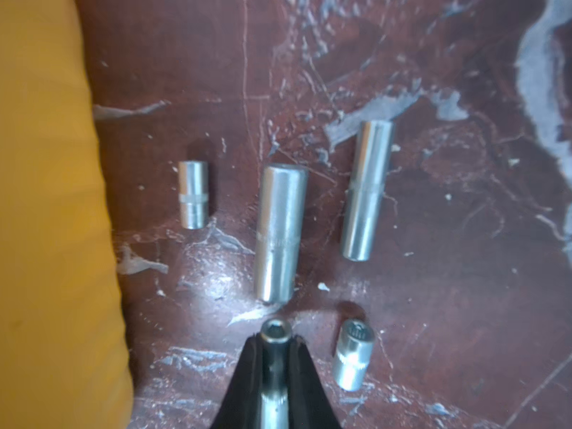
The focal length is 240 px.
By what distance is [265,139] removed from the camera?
9.2 centimetres

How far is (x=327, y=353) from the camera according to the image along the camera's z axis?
0.119 m

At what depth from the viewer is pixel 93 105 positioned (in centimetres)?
8.9

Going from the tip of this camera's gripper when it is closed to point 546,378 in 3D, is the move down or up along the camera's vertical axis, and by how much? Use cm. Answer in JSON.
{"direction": "down", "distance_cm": 2.2}

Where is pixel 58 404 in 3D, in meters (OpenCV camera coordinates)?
(-0.070, 0.054, 0.070)

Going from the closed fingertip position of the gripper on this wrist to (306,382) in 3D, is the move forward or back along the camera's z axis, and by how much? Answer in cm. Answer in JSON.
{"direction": "back", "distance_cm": 2.5}

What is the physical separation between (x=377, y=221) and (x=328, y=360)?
69mm

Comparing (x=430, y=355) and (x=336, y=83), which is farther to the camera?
(x=430, y=355)

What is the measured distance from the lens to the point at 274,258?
89 millimetres

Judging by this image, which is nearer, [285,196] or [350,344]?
[285,196]

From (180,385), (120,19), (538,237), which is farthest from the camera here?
(180,385)

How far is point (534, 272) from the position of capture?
0.106m

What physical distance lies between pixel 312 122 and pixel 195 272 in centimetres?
7.9

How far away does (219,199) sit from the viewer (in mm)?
99

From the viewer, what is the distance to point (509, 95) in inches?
3.46

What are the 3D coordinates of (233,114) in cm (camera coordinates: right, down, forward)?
(-2.0, -3.5, 9.0)

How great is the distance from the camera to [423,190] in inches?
3.82

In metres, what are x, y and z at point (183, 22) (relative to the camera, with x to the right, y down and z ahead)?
(-0.036, -0.063, 0.082)

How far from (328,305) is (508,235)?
7.7 centimetres

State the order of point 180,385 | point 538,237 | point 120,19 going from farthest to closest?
1. point 180,385
2. point 538,237
3. point 120,19

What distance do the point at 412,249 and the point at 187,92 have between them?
0.107 m

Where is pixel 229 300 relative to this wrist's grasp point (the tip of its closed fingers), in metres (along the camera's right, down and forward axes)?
(-0.022, -0.012, 0.016)

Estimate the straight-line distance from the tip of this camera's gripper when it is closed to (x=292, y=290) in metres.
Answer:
0.023

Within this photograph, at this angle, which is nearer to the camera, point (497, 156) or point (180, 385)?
point (497, 156)

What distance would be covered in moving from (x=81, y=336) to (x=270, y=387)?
6.8 centimetres

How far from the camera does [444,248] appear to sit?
0.339ft

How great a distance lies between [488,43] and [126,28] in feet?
0.410
